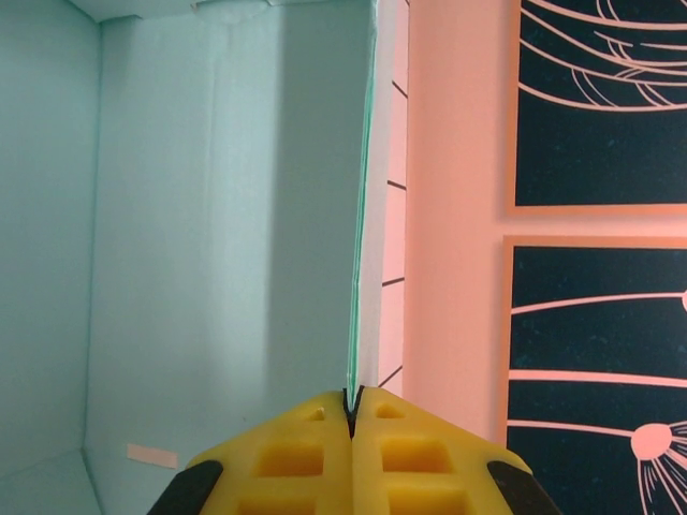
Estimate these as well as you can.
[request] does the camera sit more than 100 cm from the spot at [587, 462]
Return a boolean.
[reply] false
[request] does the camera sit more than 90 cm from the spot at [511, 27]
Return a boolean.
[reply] false
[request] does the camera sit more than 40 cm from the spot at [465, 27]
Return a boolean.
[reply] true
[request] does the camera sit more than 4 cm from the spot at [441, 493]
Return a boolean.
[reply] true
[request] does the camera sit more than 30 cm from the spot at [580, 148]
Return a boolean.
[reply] true
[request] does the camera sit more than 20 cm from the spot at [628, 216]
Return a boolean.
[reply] true
